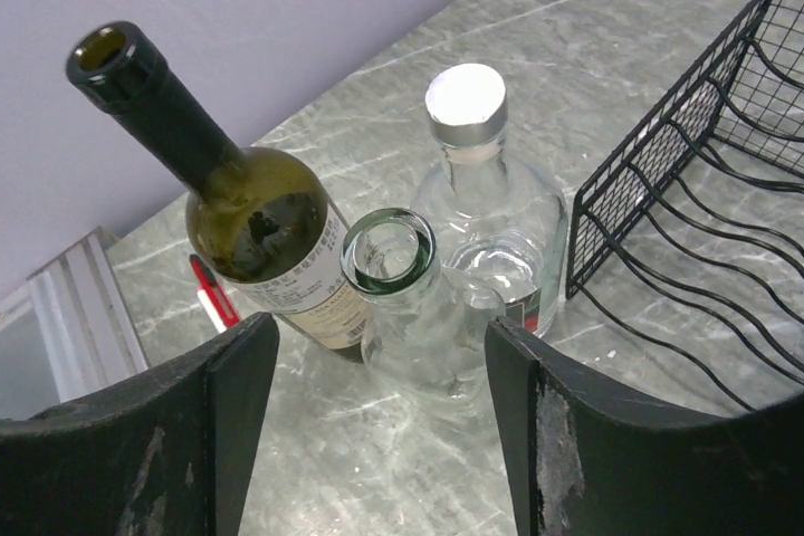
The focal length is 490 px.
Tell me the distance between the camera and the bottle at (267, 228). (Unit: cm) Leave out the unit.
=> 23.3
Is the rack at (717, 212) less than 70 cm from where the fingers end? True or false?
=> True
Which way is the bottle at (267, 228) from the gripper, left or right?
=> left
